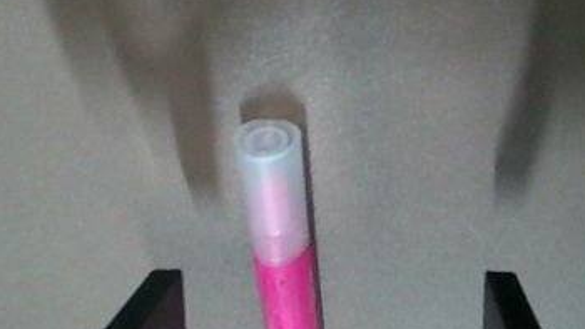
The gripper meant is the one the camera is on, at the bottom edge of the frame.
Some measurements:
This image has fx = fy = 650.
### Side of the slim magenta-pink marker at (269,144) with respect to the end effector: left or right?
left

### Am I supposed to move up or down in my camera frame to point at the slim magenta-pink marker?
up

